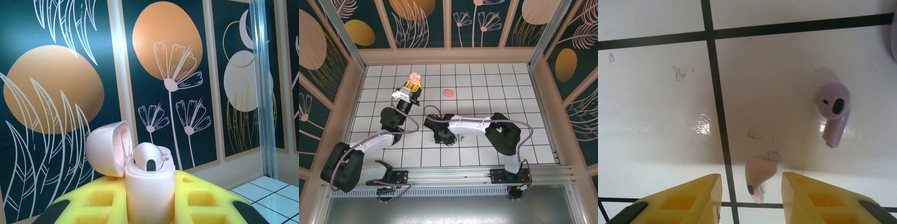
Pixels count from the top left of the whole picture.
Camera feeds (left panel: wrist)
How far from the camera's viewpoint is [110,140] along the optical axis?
0.237ft

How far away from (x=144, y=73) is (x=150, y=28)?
0.145m

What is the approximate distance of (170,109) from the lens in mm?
614

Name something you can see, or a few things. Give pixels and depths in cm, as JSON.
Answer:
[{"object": "pale pink charging case", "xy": [148, 189], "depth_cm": 6.6}]

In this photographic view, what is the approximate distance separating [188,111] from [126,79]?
9.59 inches

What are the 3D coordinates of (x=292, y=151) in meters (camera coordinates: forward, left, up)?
(0.721, -0.568, -0.150)

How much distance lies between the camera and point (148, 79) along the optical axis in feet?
1.904

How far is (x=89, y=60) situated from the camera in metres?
0.507

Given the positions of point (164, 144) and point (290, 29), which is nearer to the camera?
point (164, 144)

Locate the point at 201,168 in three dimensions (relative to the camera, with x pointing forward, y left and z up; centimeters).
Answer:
(67.0, -19.3, -20.1)

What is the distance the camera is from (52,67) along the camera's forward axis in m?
0.469

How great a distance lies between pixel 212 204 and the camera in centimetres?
6.8

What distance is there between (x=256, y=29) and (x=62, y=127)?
2.707ft

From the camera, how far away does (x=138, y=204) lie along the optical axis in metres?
0.068

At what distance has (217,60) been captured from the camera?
697mm

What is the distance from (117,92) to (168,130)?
0.207 metres

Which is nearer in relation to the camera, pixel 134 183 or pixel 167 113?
pixel 134 183

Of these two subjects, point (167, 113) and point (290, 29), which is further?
point (290, 29)
